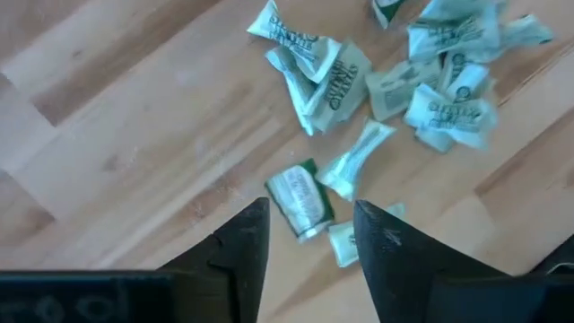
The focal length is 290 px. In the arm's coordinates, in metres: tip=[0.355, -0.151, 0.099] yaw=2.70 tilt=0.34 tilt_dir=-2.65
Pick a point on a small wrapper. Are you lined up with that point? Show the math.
Small wrapper: at (298, 193)
Spot straight below the gripper: (276, 181)
Offset right in the image ≈ 0.015 m
Offset up in the image ≈ -0.007 m
Image right, in the arm's axes = (cos(yaw), sin(yaw)) = (cos(2.70), sin(2.70)) = (-0.904, 0.427)
Image up, in the arm's axes = (-sin(yaw), cos(yaw)) = (-0.427, -0.904)
Move = offset right × image right + offset up × image up = 0.015 × (-0.904, 0.427) + (-0.007) × (-0.427, -0.904) = (-0.011, 0.013) m
New position = tip + move = (0.355, -0.151) + (-0.011, 0.013) = (0.344, -0.138) m
Distance to move = √((-0.011)² + 0.013²) = 0.017 m
Lined up (within 0.02 m)? 0.017 < 0.02, so yes
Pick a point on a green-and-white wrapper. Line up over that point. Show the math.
Green-and-white wrapper: at (337, 176)
Spot straight below the gripper: (276, 181)
Offset right in the image ≈ 0.041 m
Offset up in the image ≈ 0.004 m
Image right, in the arm's axes = (cos(yaw), sin(yaw)) = (cos(2.70), sin(2.70)) = (-0.904, 0.427)
Image up, in the arm's axes = (-sin(yaw), cos(yaw)) = (-0.427, -0.904)
Move = offset right × image right + offset up × image up = 0.041 × (-0.904, 0.427) + 0.004 × (-0.427, -0.904) = (-0.039, 0.014) m
New position = tip + move = (0.355, -0.151) + (-0.039, 0.014) = (0.316, -0.137) m
Distance to move = √((-0.039)² + 0.014²) = 0.041 m
Lined up before moving (within 0.02 m)? 0.041 ≥ 0.02, so no
